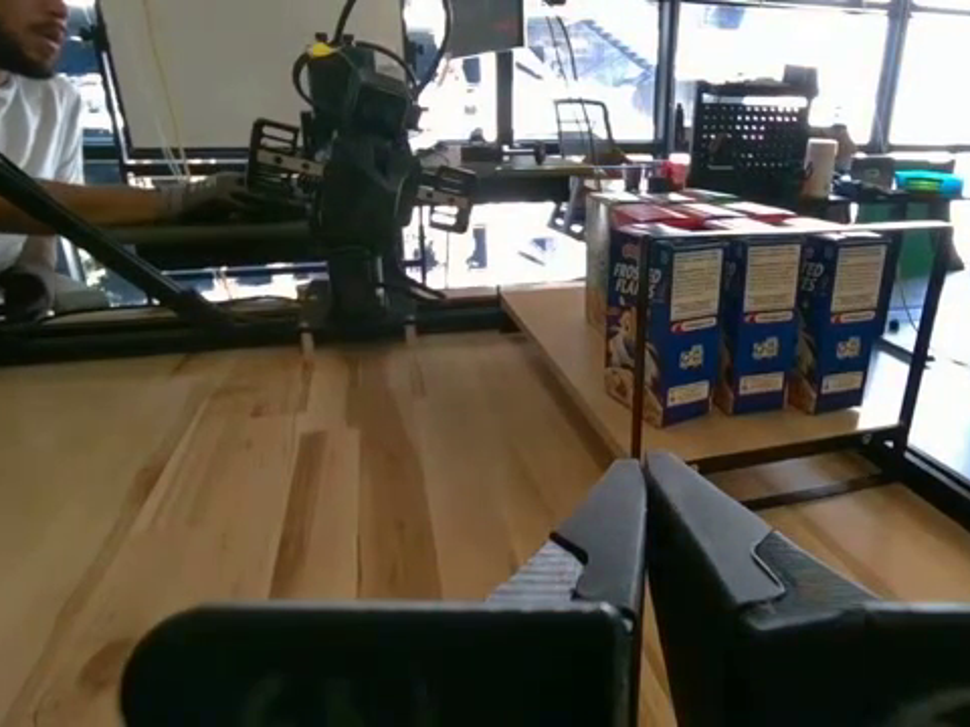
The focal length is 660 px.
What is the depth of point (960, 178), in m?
2.821
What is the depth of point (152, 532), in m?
0.388
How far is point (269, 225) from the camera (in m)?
1.015
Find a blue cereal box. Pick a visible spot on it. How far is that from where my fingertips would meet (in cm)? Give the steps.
Where the fingertips would meet: pixel (648, 474), depth ≈ 10.9 cm
Blue cereal box: pixel (762, 259), depth ≈ 41.0 cm
Forward = object depth - fingertip depth = 41.0 - 10.9 = 30.1 cm
Right of the fingertips ≈ 10.1 cm
Down from the fingertips ≈ -8.3 cm
Total distance = √(forward² + right² + down²) = √(30.1² + 10.1² + (-8.3)²) = 32.8 cm
